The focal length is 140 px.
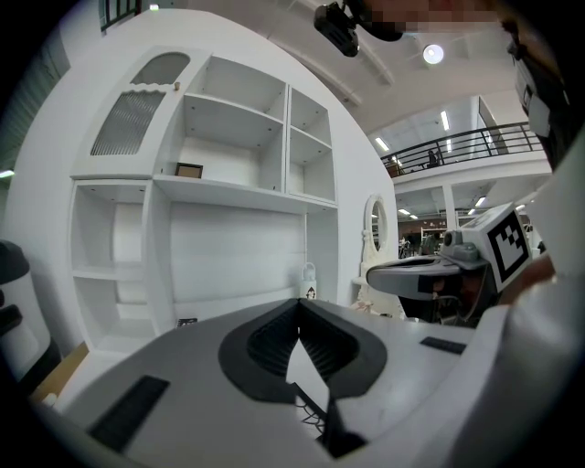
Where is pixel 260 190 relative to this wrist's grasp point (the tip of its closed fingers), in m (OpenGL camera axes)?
(-0.118, 0.191, -0.306)

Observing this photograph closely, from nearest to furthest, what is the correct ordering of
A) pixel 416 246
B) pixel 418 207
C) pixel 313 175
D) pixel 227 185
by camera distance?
pixel 227 185 → pixel 313 175 → pixel 418 207 → pixel 416 246

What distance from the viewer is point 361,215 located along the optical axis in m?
1.23

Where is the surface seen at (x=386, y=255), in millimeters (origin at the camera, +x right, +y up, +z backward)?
(1071, -252, -1446)

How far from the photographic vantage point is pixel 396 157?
11.677ft

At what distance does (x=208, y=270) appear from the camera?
0.54 m

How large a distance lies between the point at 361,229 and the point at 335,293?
801 millimetres

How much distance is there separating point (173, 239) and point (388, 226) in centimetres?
206.7

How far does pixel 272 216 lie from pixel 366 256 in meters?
0.97

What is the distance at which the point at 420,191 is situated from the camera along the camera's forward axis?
3.06 meters

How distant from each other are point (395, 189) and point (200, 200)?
4646mm

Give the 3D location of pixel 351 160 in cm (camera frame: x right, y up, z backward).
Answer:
(53.4, 70.2, -116.8)

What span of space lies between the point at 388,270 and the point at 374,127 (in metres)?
5.21

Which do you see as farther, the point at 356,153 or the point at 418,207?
the point at 418,207

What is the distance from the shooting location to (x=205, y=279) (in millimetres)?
524

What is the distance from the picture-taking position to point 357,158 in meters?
1.25

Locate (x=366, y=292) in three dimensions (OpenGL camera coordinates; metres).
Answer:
(0.587, -0.483, -1.007)

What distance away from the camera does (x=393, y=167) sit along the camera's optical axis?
360.6cm

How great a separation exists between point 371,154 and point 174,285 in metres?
2.21

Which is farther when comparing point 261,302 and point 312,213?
point 312,213

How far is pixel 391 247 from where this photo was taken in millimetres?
1719

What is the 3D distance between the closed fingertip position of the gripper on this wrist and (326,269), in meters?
0.60

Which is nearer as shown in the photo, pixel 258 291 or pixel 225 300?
pixel 225 300

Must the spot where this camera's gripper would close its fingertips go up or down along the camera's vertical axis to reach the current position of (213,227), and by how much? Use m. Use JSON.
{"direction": "up", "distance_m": 0.084}

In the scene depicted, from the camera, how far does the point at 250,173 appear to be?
0.64 metres

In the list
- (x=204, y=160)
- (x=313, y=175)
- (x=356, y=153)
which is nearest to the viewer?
(x=204, y=160)

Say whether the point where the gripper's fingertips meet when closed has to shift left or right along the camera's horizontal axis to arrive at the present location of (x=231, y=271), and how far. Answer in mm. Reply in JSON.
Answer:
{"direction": "left", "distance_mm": 300}
